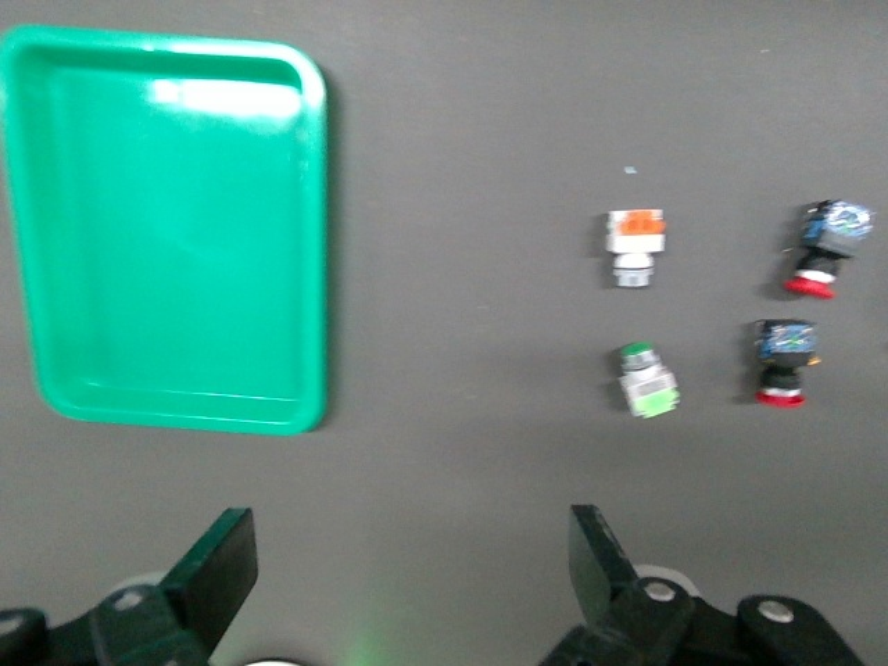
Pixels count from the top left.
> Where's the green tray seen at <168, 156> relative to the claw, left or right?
Left
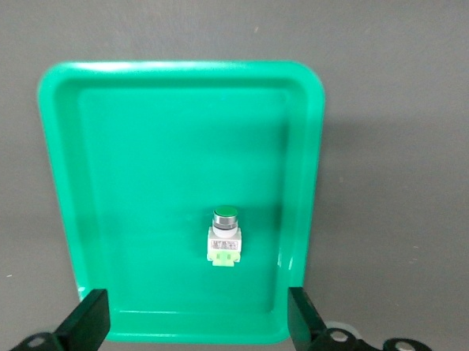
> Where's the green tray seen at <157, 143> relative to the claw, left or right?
Left
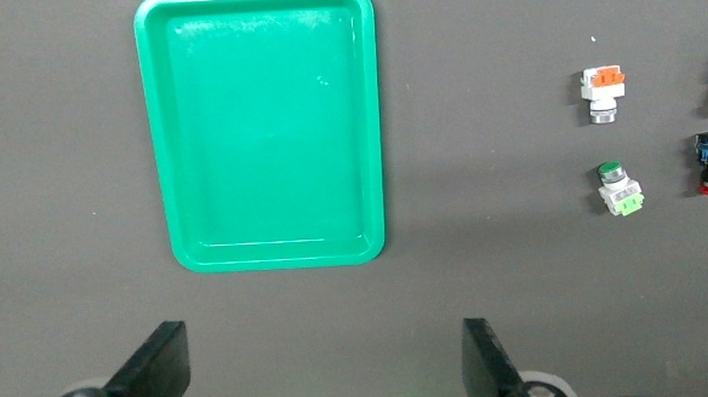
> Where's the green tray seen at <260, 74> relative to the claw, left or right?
Left
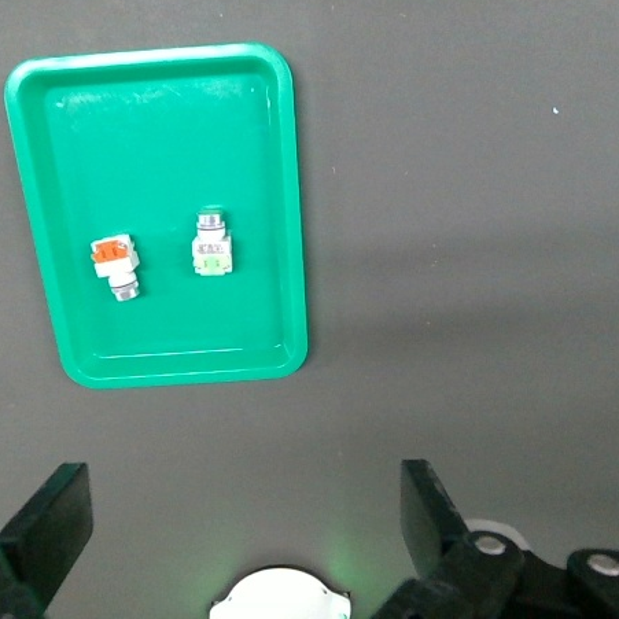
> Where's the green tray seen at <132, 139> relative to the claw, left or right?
Left
